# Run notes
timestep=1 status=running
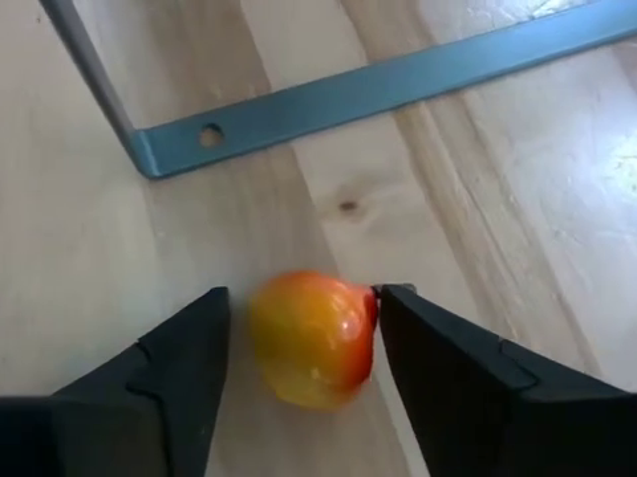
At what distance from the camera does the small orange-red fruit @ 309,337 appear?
around 3.7in
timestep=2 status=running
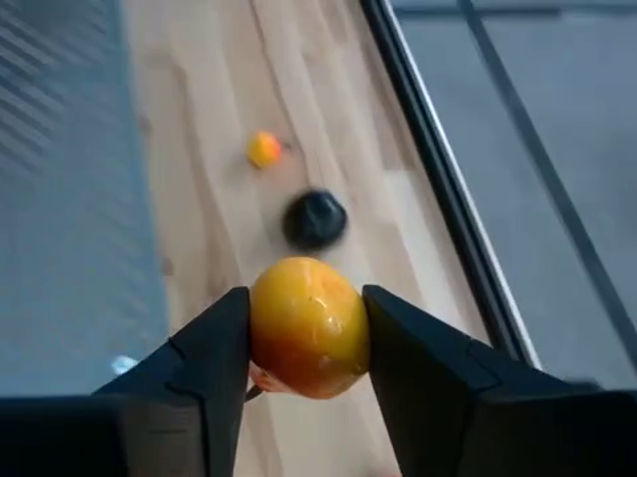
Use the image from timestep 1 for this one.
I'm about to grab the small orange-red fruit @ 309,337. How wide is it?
around 1.1in
